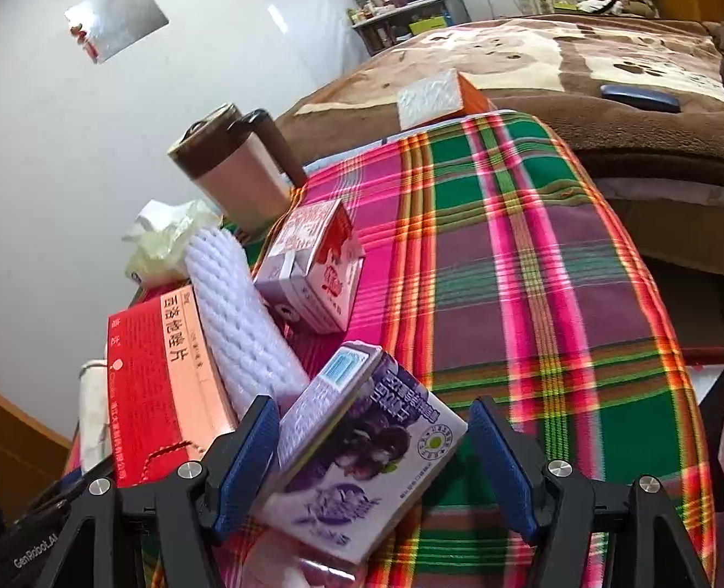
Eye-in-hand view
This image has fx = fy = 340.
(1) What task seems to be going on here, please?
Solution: The gripper seems to be reaching for a carton among the items on a plaid cloth.
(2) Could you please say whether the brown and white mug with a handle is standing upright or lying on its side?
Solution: Standing upright.
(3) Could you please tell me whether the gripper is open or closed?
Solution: It is open.
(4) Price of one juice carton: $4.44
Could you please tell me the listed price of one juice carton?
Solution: The listed price of one juice carton is $4.44.
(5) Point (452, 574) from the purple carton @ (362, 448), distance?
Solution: 68 millimetres
